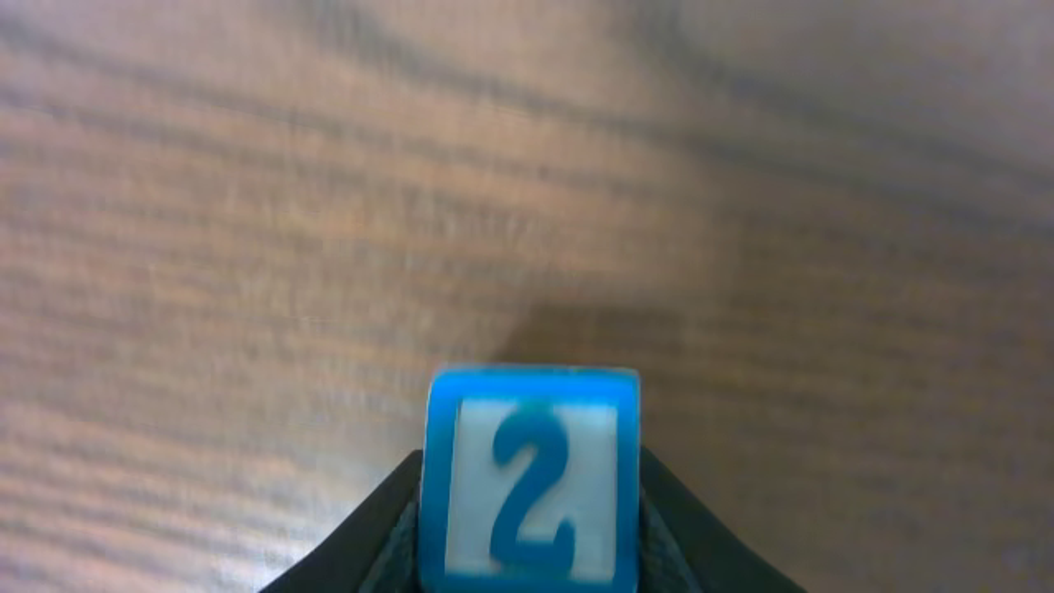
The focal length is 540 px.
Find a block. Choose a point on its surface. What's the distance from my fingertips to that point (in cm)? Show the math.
Where the fingertips would meet: pixel (521, 490), depth ≈ 9.5 cm
Block: pixel (532, 434), depth ≈ 7.4 cm
Ahead = object depth − fingertip depth = 7.4 − 9.5 = -2.1 cm
Right of the fingertips ≈ 0.2 cm
Down from the fingertips ≈ -1.6 cm
Straight-line distance = √(ahead² + right² + down²) = √((-2.1)² + 0.2² + (-1.6)²) = 2.6 cm
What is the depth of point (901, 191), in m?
0.111
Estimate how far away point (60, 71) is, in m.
0.127
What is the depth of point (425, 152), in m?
0.117
